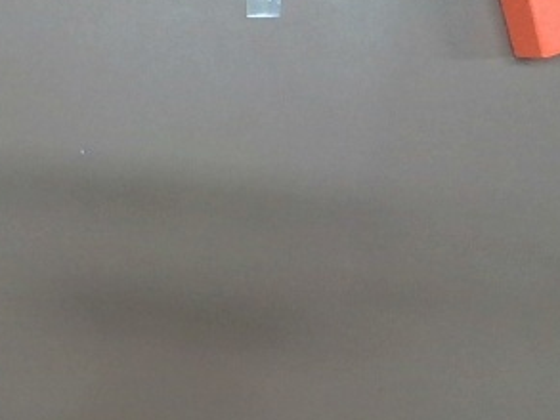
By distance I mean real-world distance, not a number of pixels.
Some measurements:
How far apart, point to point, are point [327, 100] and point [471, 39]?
4.3 inches
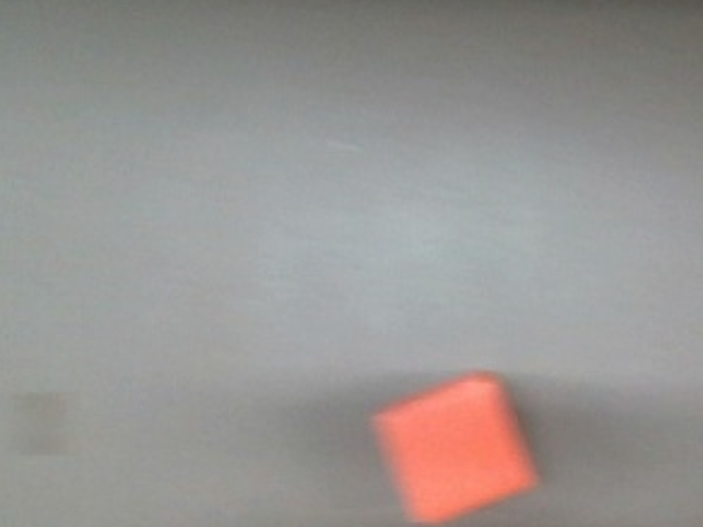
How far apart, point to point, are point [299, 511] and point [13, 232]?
7.5 inches
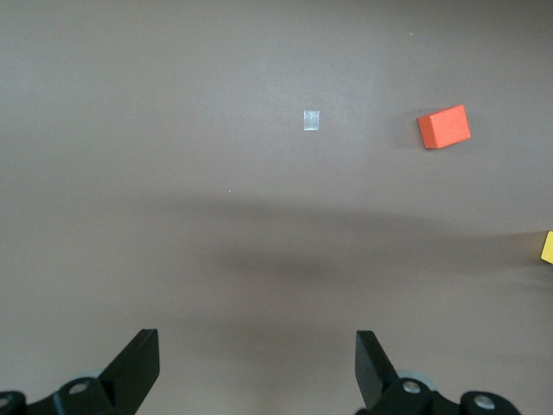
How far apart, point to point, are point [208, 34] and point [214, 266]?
14.6 inches
